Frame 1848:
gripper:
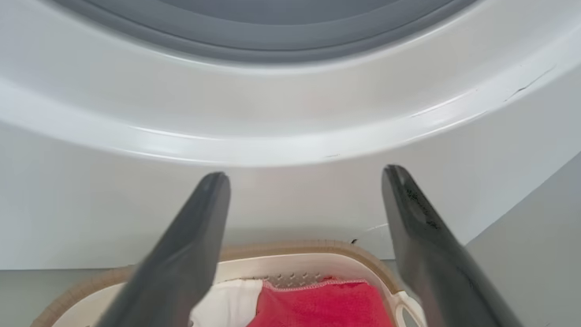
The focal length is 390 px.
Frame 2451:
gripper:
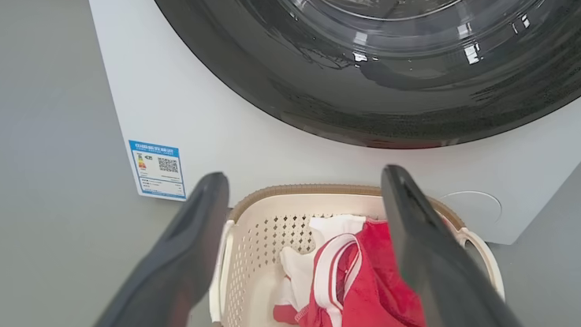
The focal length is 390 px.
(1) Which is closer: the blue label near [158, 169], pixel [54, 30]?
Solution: The blue label near [158, 169]
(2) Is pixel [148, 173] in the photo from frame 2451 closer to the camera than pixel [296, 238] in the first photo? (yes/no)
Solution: No
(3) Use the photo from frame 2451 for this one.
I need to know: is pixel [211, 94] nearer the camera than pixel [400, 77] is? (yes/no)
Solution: No
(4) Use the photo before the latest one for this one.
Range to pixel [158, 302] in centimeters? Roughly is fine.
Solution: Roughly 8 cm
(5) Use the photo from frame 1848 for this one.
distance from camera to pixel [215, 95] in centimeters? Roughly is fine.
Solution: Roughly 24 cm
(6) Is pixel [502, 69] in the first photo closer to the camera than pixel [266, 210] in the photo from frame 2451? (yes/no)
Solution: Yes
